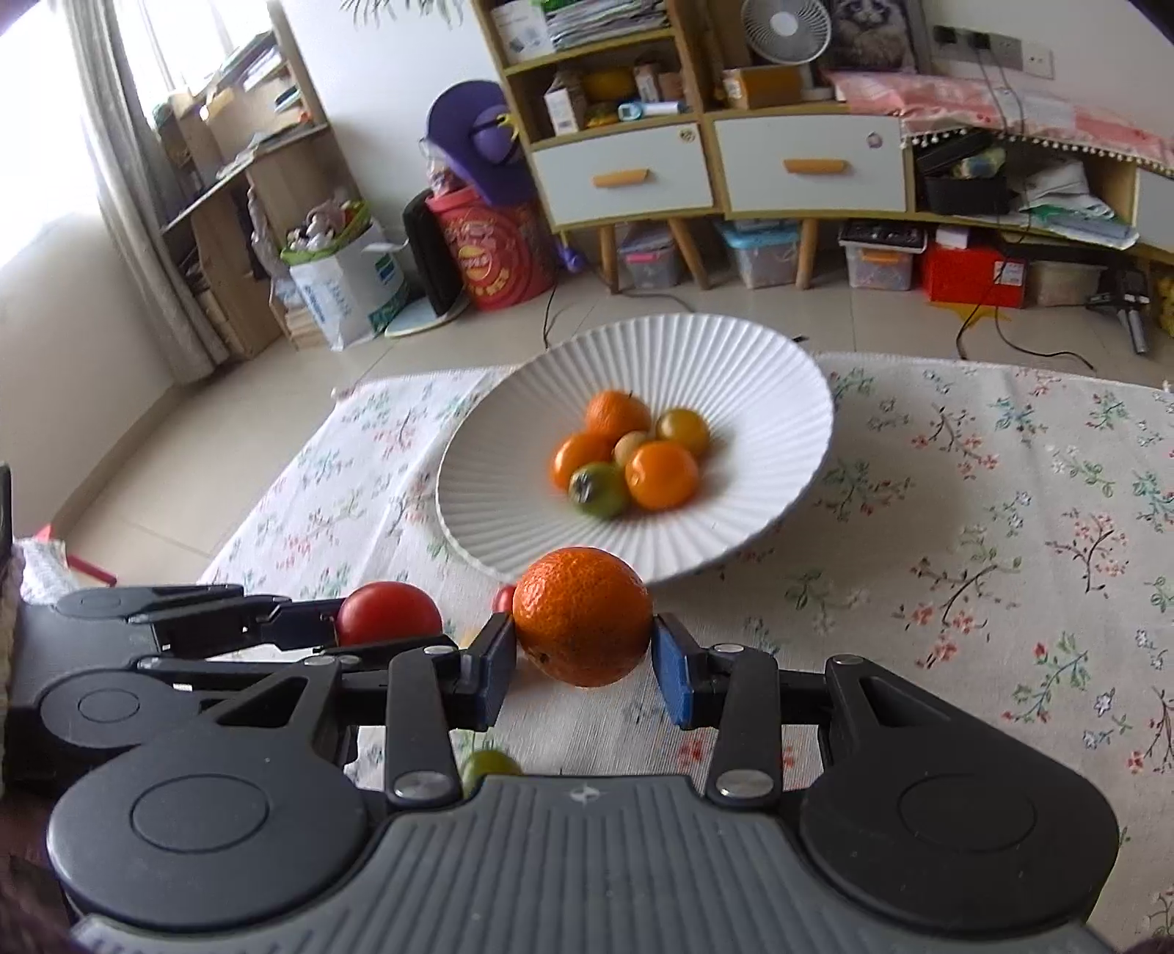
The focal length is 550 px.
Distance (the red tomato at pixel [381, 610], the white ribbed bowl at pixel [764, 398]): 21 centimeters
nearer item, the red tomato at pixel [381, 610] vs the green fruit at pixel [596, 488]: the red tomato
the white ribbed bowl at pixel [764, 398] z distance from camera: 28 centimeters
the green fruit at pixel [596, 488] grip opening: 3 centimeters
